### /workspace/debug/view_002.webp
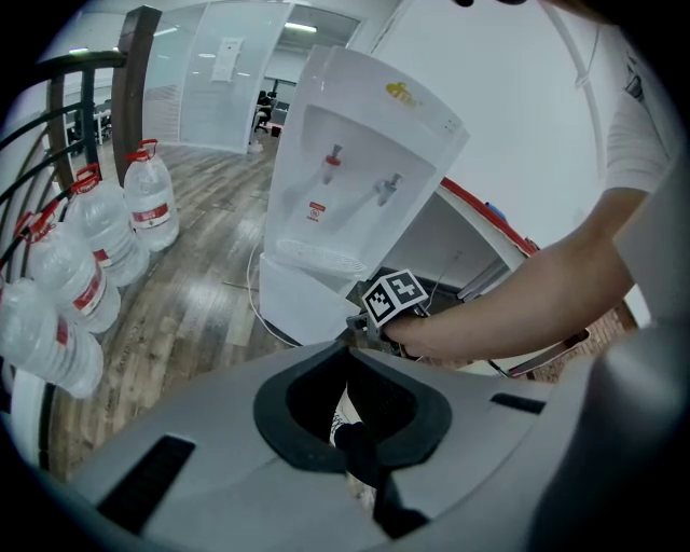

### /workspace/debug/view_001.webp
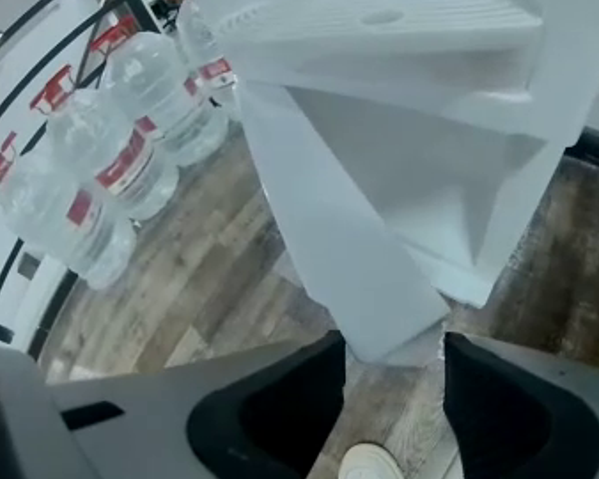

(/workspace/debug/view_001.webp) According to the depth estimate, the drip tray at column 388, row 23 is 8.4 centimeters from the camera.
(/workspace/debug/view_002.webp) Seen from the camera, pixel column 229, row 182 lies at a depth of 118.7 centimeters.
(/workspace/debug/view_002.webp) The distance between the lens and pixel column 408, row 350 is 26.2 centimeters.
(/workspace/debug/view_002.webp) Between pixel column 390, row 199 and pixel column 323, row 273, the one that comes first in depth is pixel column 390, row 199.
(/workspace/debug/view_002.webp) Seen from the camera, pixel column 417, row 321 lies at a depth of 24.2 centimeters.
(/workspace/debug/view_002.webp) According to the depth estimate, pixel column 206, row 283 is 61.5 centimeters from the camera.
